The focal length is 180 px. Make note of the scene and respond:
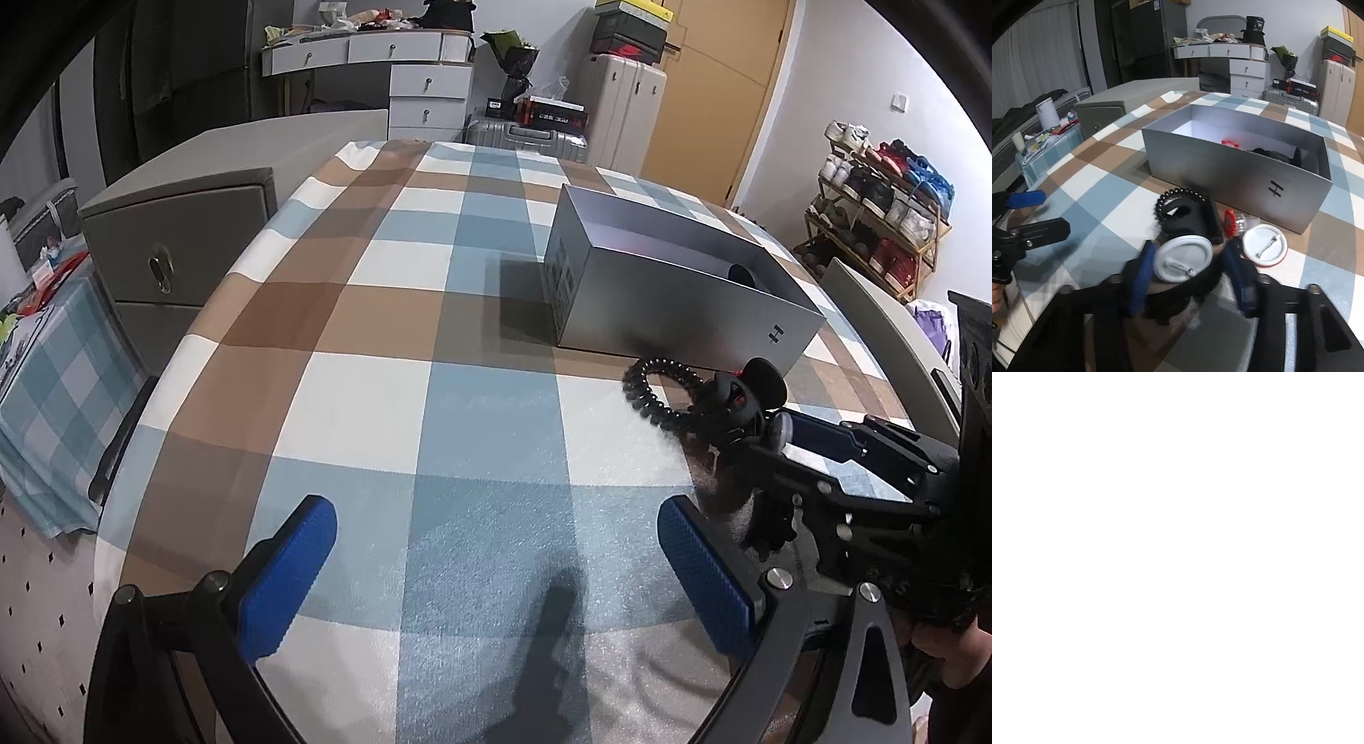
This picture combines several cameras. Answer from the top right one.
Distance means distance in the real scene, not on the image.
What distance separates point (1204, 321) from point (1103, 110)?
0.572 metres

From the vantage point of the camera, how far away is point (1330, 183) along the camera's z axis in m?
0.089

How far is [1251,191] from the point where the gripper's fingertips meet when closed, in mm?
68

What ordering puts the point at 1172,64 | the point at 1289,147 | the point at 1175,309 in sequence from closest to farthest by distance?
the point at 1175,309 → the point at 1289,147 → the point at 1172,64

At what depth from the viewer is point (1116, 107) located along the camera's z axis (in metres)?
0.436

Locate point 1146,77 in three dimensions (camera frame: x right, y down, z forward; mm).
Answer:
(-417, -1366, 1900)

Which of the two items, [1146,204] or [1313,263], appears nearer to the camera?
[1313,263]

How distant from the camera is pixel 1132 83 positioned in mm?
712

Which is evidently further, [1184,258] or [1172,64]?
[1172,64]

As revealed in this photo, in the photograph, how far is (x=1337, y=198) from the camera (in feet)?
0.494

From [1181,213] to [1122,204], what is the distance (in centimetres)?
8.3

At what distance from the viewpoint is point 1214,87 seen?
5.619 ft

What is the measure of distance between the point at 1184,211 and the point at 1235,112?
0.144 meters

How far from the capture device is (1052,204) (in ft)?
0.670

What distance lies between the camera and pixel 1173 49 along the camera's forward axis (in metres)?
1.520

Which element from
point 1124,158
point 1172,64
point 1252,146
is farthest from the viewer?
point 1172,64

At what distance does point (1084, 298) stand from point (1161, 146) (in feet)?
0.483

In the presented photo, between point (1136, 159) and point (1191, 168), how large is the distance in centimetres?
11.4

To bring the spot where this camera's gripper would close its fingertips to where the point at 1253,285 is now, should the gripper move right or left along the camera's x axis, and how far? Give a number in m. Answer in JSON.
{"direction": "right", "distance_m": 0.025}

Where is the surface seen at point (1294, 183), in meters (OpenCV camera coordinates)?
(0.085, -0.003, 0.110)

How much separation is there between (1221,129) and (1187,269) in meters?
0.182

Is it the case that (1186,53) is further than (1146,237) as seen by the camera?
Yes

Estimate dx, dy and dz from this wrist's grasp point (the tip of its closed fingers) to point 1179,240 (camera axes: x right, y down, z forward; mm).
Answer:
(-10, -12, -20)

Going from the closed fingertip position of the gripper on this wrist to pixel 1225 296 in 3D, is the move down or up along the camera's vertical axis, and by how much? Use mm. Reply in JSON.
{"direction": "down", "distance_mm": 33}

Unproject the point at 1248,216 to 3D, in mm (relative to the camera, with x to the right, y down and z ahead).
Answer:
(66, 28, 154)

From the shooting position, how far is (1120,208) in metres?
0.183

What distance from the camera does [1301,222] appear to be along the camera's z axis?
0.122 m
